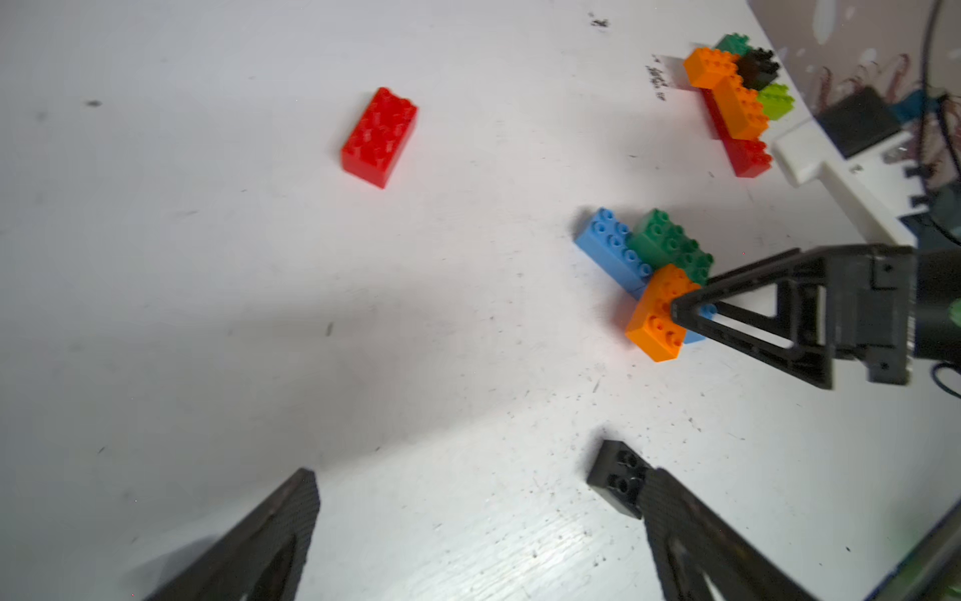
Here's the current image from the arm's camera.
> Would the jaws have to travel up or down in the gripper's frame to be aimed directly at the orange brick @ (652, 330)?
down
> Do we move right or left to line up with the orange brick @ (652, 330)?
right
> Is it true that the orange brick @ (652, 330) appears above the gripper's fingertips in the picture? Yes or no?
yes
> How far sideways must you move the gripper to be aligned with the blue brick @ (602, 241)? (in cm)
9.9 centimeters to the right
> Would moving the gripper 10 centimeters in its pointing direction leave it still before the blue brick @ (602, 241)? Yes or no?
yes
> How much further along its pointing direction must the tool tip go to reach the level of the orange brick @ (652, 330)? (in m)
approx. 0.135 meters
